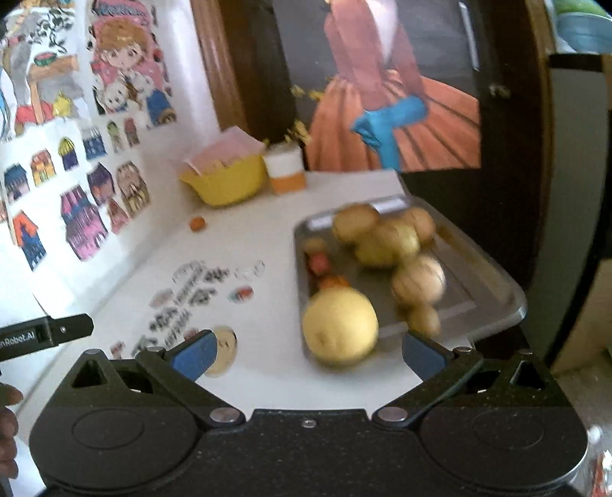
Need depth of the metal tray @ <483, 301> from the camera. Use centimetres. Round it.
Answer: I'd say 23cm.
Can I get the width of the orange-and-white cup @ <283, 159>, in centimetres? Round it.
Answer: 8cm or so.
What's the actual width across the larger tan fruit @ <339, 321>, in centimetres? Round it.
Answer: Maybe 5cm.
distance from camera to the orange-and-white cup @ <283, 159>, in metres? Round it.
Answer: Estimated at 0.56m.
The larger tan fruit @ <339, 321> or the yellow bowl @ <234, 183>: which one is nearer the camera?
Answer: It's the larger tan fruit.
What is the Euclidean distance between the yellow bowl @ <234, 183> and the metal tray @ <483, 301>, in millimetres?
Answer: Estimated: 508mm.
